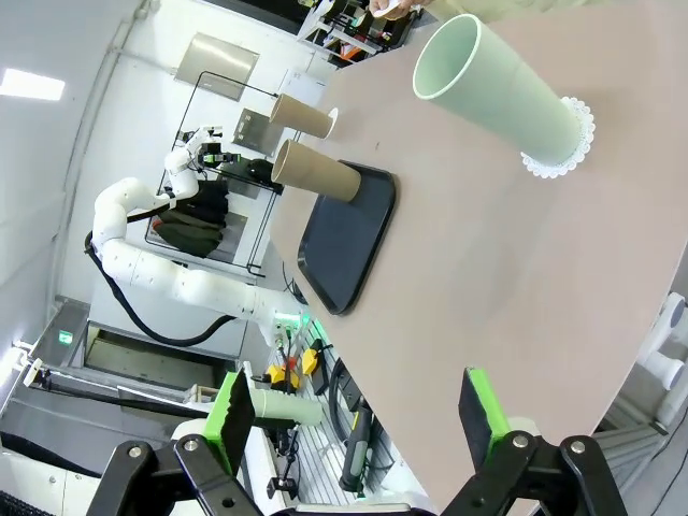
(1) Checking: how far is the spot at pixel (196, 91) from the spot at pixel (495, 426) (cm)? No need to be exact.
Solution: ~461 cm.
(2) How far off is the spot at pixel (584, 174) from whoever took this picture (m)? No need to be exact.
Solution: ~0.31 m.
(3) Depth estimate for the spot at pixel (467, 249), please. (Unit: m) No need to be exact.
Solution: ~0.44 m.
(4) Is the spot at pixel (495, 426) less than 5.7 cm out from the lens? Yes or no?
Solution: No.
